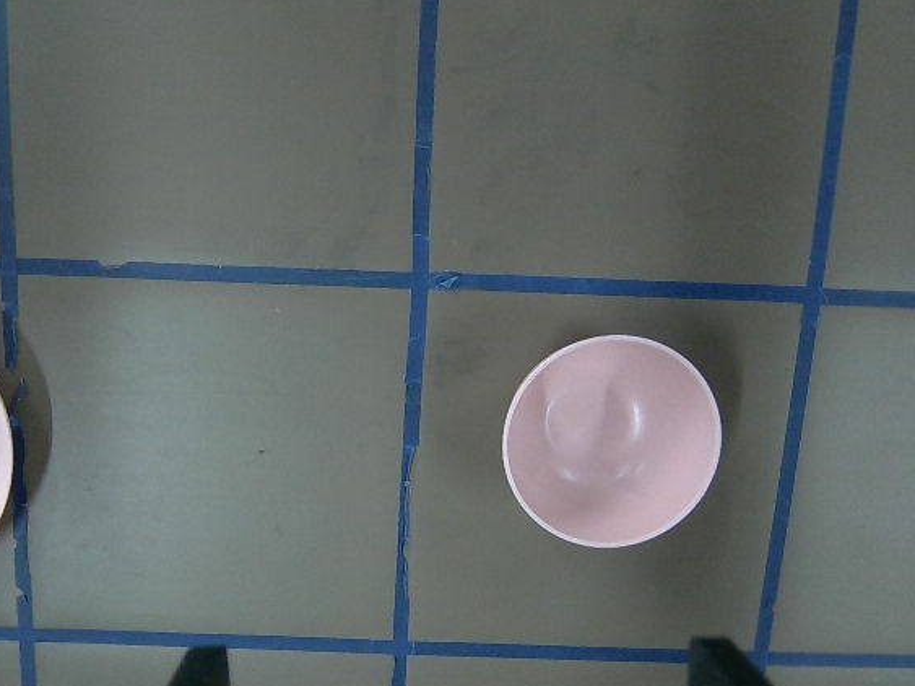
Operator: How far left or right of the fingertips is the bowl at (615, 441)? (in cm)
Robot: The arm's lateral step to align the jaws with the bowl at (615, 441) is 12 centimetres to the right.
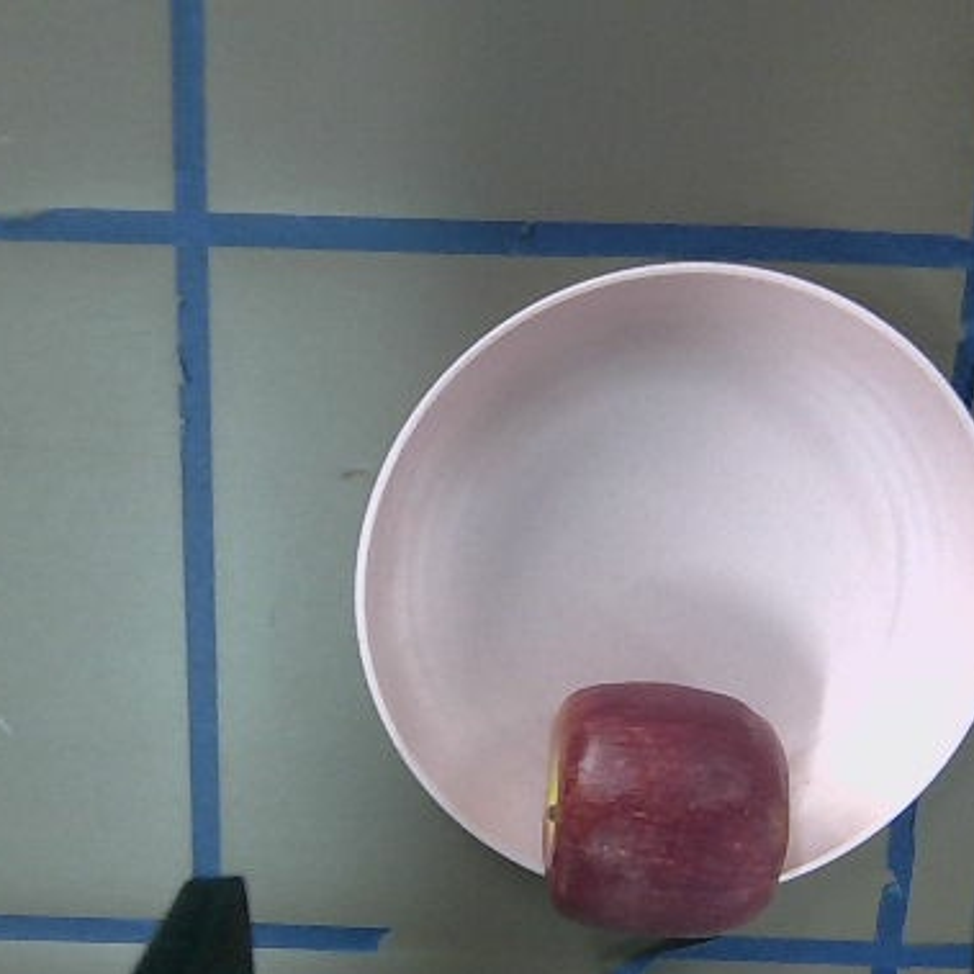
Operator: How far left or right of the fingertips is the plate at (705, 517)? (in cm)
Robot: The arm's lateral step to align the jaws with the plate at (705, 517) is 4 centimetres to the right.
